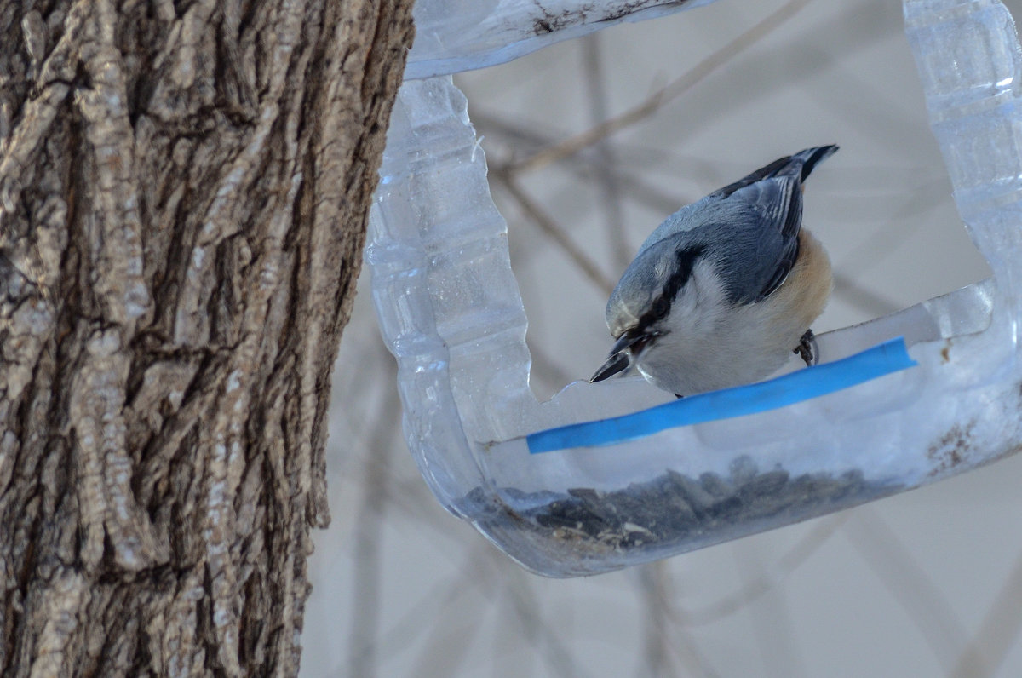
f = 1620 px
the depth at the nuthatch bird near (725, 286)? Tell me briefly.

Close to 61.6 centimeters.

